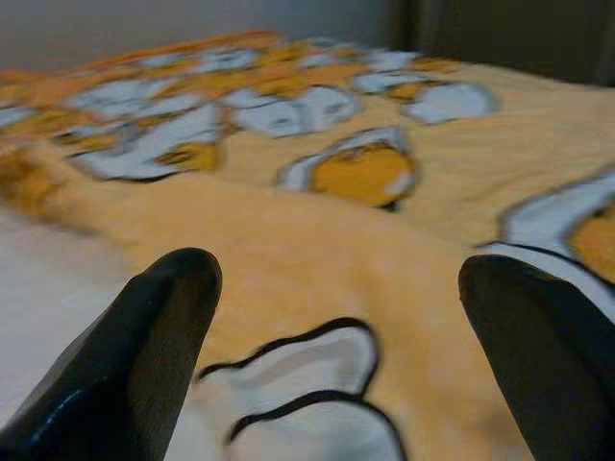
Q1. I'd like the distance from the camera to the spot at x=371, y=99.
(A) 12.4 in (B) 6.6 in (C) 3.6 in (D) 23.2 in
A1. (D) 23.2 in

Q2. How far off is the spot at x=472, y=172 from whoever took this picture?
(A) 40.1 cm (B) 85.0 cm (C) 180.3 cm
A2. (A) 40.1 cm

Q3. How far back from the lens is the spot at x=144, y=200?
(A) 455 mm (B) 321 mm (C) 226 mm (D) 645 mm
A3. (B) 321 mm

